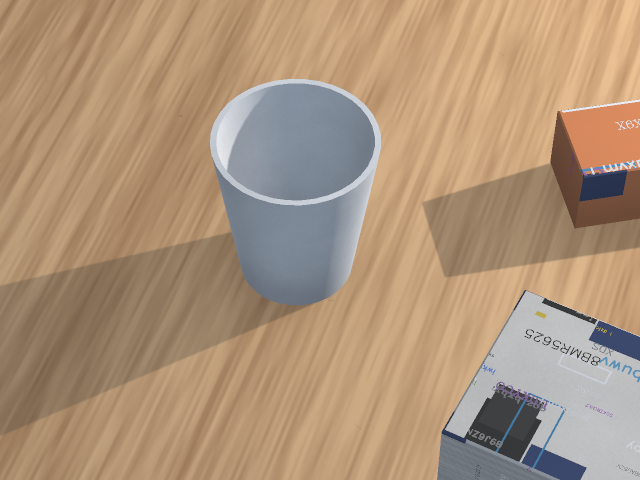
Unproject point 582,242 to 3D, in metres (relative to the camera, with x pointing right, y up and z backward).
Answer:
(0.134, -0.001, -0.978)

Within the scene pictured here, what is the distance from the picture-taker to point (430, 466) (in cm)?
89.2

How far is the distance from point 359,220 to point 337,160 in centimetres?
4.3

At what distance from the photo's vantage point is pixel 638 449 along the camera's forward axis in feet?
2.150

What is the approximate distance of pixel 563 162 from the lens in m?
0.986

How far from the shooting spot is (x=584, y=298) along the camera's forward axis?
0.955 meters

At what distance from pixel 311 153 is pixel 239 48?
0.137 meters

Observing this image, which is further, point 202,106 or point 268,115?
point 202,106

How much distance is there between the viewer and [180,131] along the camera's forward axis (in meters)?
1.026

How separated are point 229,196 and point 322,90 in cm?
7.3

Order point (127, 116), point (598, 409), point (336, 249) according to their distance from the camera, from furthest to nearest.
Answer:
point (127, 116), point (336, 249), point (598, 409)

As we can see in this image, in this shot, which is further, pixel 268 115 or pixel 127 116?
pixel 127 116

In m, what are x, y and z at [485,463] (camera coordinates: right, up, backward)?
(0.057, -0.077, -0.661)

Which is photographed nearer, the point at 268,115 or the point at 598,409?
the point at 598,409

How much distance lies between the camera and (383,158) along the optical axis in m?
1.015

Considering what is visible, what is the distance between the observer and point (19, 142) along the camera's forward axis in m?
1.021

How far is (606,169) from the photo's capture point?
3.136 feet

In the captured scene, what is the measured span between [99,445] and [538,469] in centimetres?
30.6

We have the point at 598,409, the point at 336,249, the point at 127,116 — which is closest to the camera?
the point at 598,409

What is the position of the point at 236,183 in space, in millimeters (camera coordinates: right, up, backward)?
(-38, 26, -883)

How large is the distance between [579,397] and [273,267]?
0.927 feet

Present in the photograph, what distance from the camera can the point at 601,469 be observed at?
650 mm

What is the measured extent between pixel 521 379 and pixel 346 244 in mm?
260
